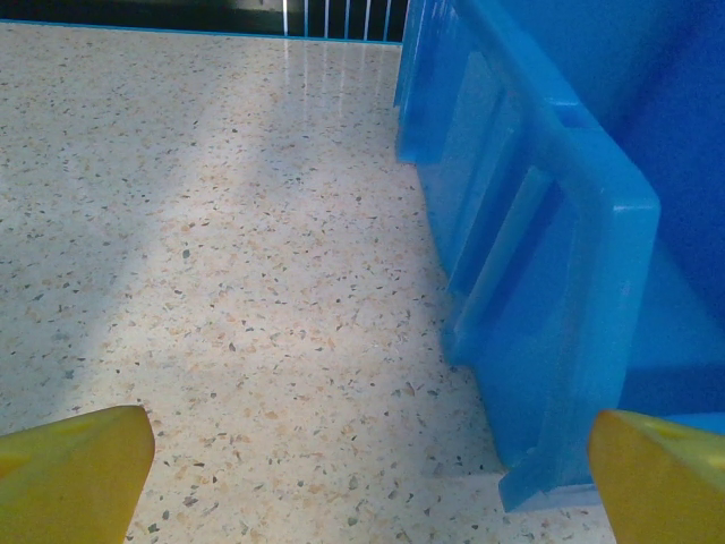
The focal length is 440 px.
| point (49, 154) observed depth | 25cm |
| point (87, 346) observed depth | 17cm |
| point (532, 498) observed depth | 13cm |
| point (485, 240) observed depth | 15cm |
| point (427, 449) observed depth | 16cm |
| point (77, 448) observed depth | 7cm |
